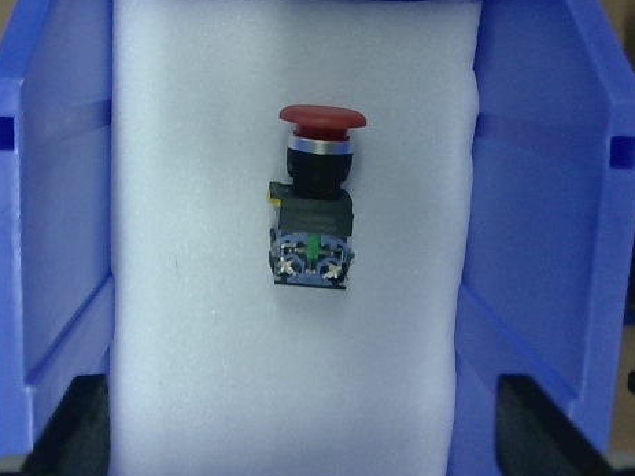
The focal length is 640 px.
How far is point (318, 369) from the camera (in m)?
0.316
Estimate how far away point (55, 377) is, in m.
0.228
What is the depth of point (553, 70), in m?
0.226
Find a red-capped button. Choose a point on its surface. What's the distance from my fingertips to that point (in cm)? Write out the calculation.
Where the fingertips would meet: pixel (308, 387), depth ≈ 16.0 cm
Red-capped button: pixel (320, 122), depth ≈ 26.7 cm
Forward = object depth - fingertip depth = 26.7 - 16.0 = 10.7 cm
Right of the fingertips ≈ 1.3 cm
Down from the fingertips ≈ -7.3 cm
Straight-line distance = √(forward² + right² + down²) = √(10.7² + 1.3² + (-7.3)²) = 13.0 cm
